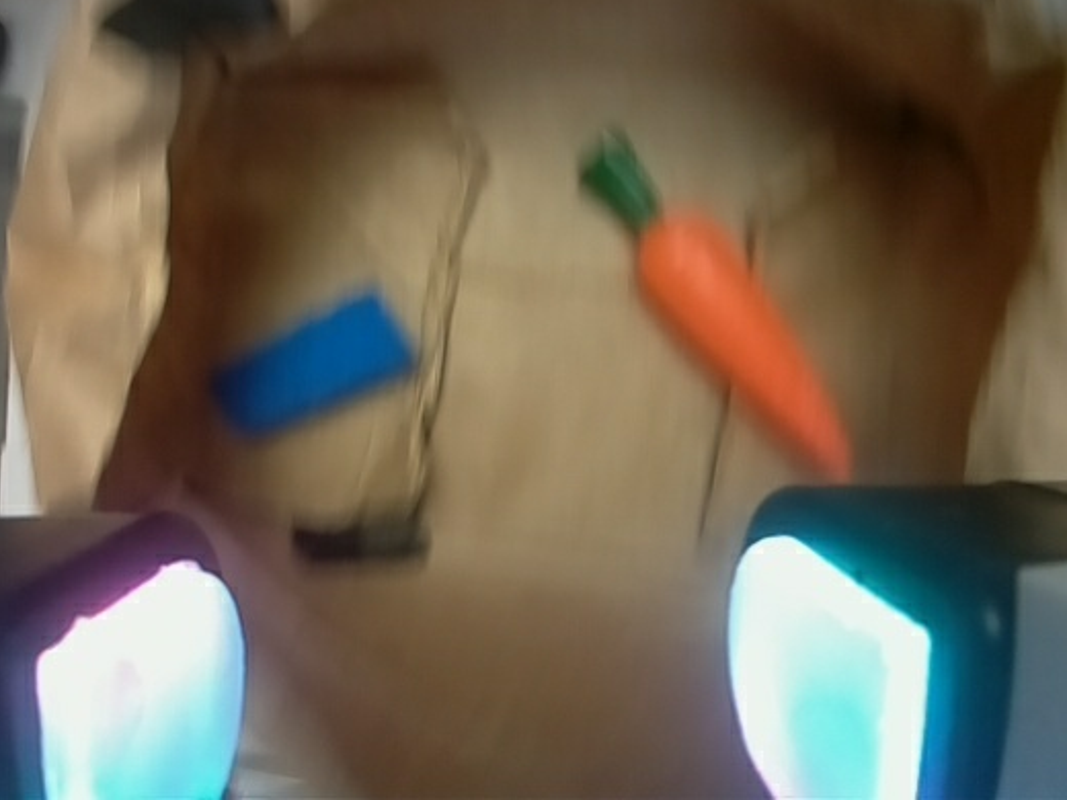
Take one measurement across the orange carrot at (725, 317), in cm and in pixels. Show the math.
Physical span: about 13.7 cm
Edges: (588, 150), (848, 468)
Span in pixels = sqrt((848 - 588)^2 + (468 - 150)^2) = 411 px
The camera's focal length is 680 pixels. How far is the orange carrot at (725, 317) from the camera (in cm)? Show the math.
Depth = focal length * physical span / span in pixels = 680 * 13.7 / 411 = 22.7 cm
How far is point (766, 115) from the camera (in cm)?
22.6
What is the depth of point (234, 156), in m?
0.247
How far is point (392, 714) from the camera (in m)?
0.241
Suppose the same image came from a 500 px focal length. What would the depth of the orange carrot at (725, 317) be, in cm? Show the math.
Depth = focal length * physical span / span in pixels = 500 * 13.7 / 411 = 16.7 cm
